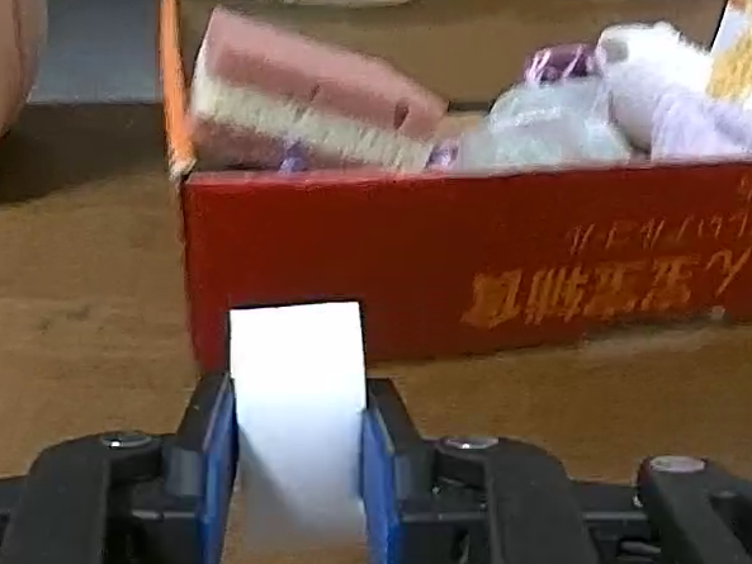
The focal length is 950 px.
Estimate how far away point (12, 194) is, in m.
0.411
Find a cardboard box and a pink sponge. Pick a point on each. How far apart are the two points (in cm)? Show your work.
Cardboard box: at (449, 265), depth ≈ 28.8 cm
Pink sponge: at (274, 93), depth ≈ 27.1 cm
Gap across the image ≈ 7.4 cm
Depth gap = 28.8 − 27.1 = 1.7 cm
Total distance = √(gap across the image² + depth gap²) = √(7.4² + 1.7²) = 7.6 cm
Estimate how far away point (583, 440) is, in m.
0.270
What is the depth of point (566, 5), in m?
0.501
